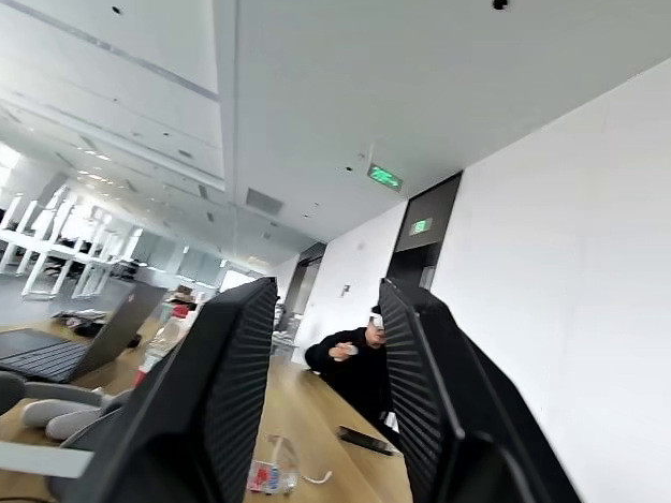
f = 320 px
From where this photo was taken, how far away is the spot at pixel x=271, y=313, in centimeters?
approximately 8.9 cm
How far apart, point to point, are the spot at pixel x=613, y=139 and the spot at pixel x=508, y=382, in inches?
approximately 67.3 in
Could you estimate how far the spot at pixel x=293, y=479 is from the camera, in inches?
approximately 20.5 in
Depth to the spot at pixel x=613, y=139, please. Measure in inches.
approximately 51.4 in
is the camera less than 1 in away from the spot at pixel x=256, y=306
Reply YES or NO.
NO
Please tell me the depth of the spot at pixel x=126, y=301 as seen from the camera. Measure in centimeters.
approximately 72.7 cm
